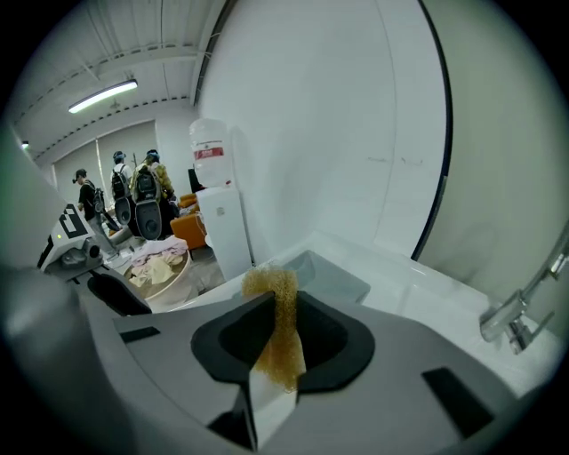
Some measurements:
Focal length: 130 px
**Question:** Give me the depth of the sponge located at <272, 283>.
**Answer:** Somewhere near 0.120 m.

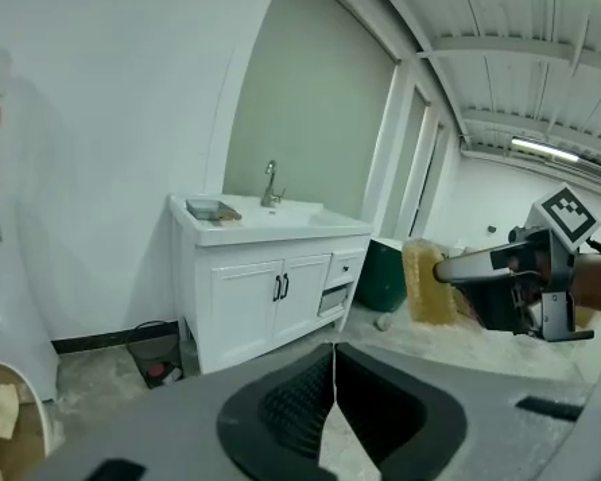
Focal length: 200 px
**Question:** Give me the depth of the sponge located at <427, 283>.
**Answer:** Somewhere near 0.197 m.

